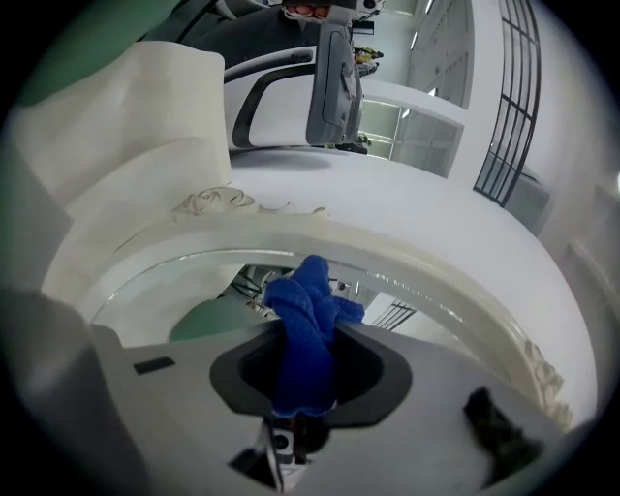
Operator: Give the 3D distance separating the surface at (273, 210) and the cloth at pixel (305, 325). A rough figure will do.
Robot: 0.19 metres
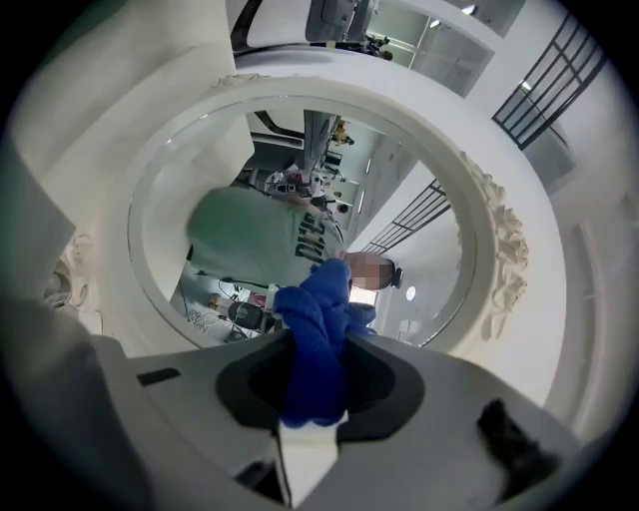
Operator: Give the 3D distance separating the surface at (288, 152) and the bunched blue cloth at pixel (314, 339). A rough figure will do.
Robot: 1.06 metres
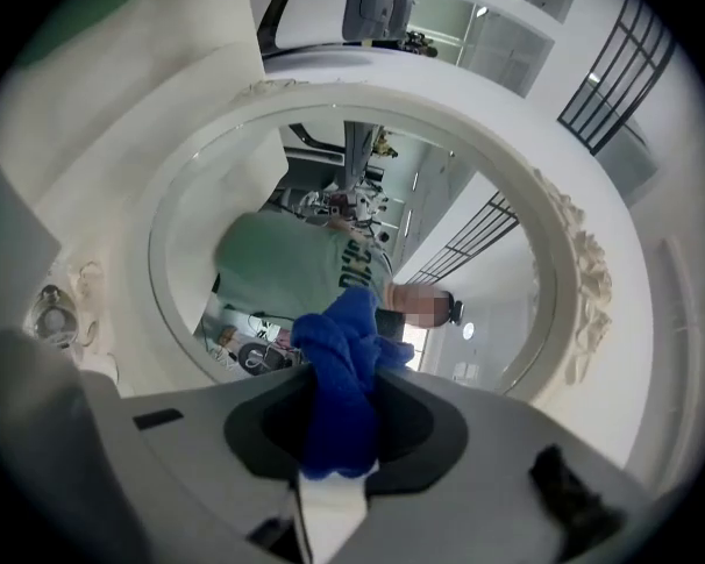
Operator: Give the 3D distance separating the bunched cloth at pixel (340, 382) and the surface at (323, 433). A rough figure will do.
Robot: 0.03 metres
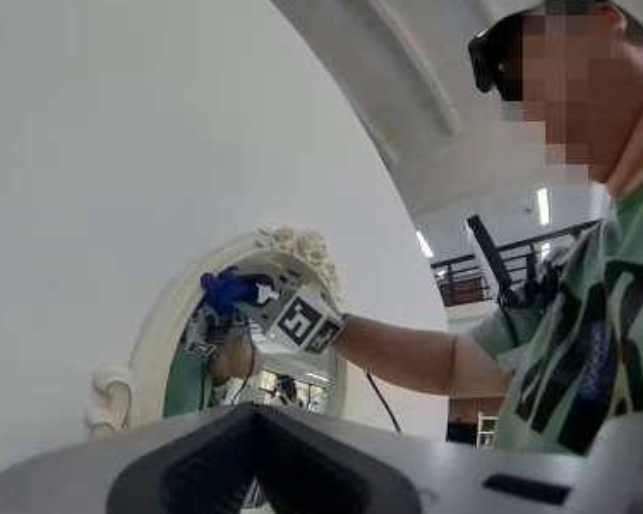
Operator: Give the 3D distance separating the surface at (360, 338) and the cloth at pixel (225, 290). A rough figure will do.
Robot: 0.24 metres
